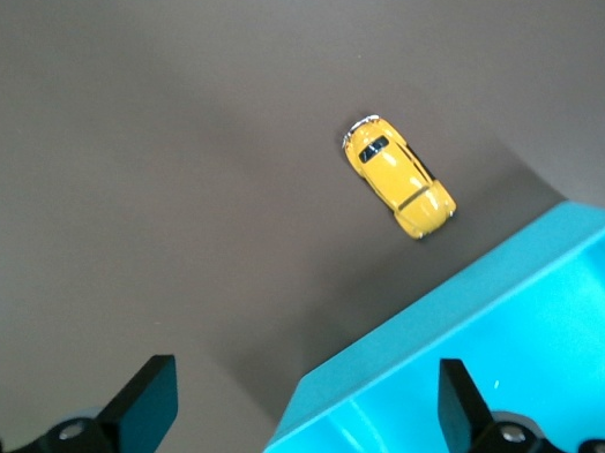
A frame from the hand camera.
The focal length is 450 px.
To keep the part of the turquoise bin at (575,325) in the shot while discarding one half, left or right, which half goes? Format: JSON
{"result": "left"}

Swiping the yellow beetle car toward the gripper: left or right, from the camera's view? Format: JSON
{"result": "left"}

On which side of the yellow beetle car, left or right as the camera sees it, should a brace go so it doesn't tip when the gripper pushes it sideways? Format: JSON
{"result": "right"}

